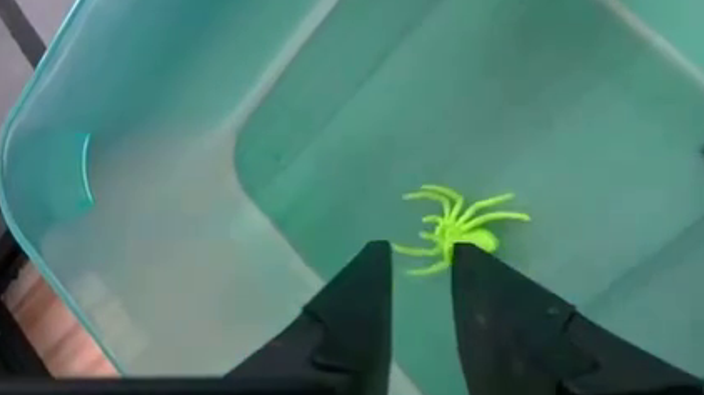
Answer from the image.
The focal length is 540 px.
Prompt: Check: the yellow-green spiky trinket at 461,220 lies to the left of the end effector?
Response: no

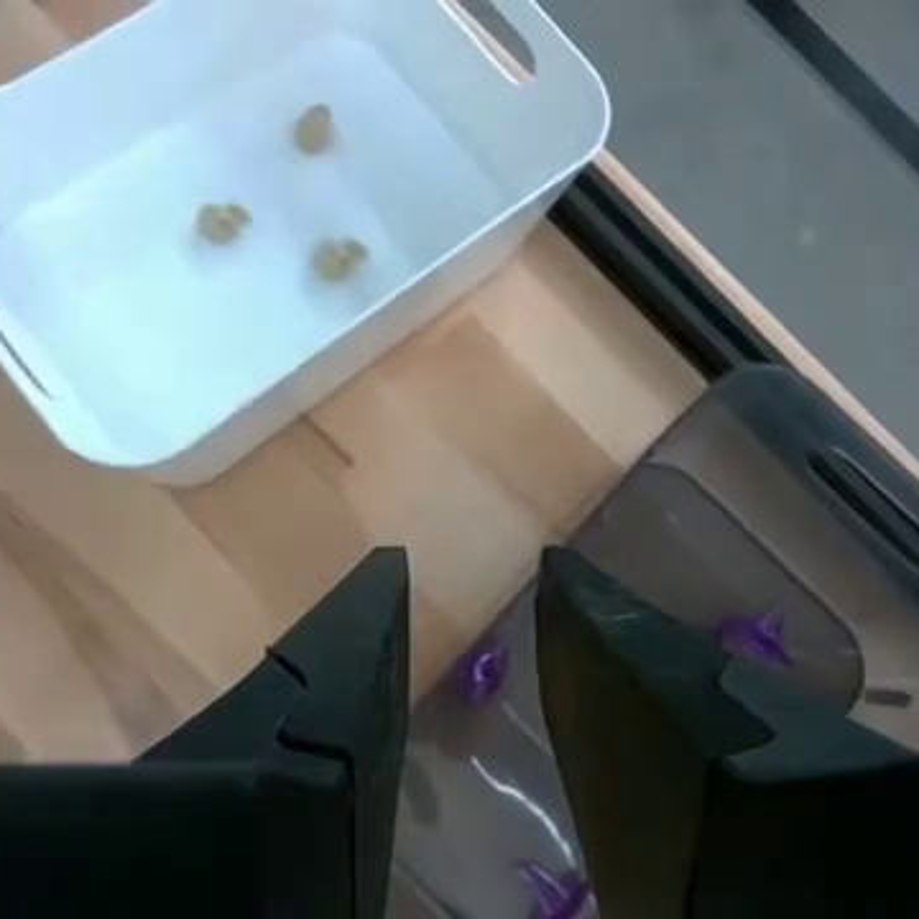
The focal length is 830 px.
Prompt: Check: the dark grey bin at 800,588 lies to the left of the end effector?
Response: no

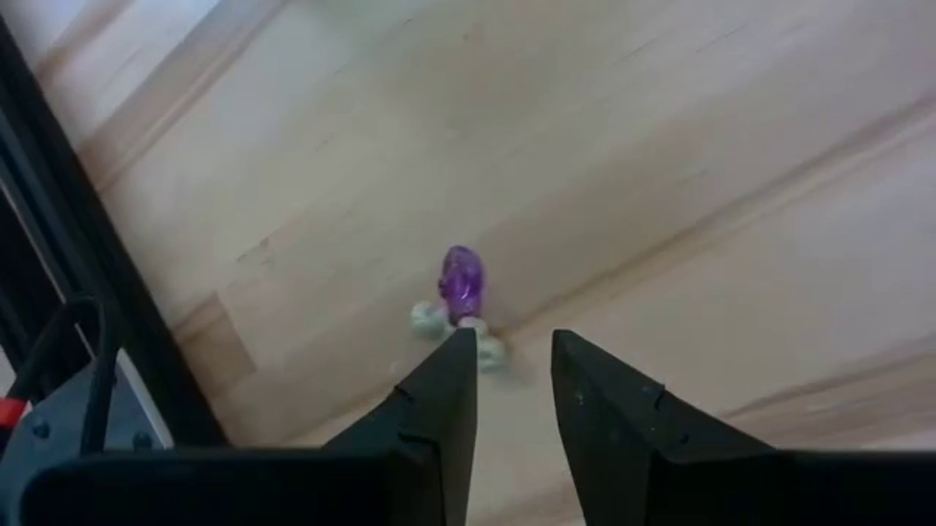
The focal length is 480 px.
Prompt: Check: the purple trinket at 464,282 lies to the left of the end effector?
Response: yes

